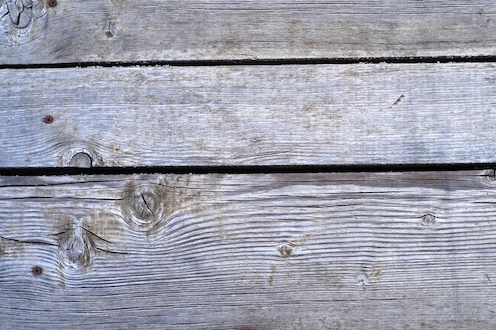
Q1. Estimate depth: the dark knot in wood at pixel x=144, y=205. In centimetres, please. Use a full sentence.
A1. The distance from the camera to the dark knot in wood at pixel x=144, y=205 is 70.7 cm.

Q2. What's the range from the camera to pixel x=79, y=256 in centimetres? Tell me briefly.
A2. The camera's distance to pixel x=79, y=256 comes out to 70.8 cm.

Q3. What is the depth value of pixel x=378, y=116 in centimetres? Use a full sentence.
A3. From the look of it, pixel x=378, y=116 is 70.7 cm from the camera.

Q4. How far away from the viewer does pixel x=261, y=244 sit in centimetres? Use a full sentence.
A4. In this image, the depth of pixel x=261, y=244 is roughly 70.7 cm.

